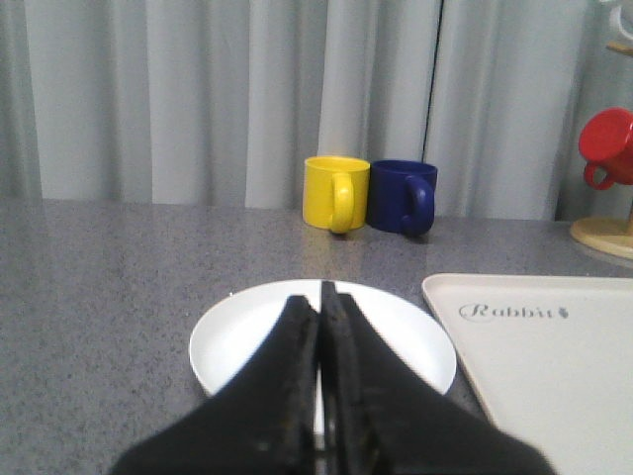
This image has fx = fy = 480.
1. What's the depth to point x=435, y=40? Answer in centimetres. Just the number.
65.6
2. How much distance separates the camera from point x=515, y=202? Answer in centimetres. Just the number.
72.0
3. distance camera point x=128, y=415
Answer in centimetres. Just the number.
29.3
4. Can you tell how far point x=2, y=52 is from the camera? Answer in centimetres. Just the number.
67.0
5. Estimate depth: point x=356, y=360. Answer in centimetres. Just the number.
8.2
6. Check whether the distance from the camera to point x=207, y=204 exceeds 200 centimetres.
No
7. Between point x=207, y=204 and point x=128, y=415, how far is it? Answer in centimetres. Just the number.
46.7
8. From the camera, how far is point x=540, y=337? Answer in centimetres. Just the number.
38.9
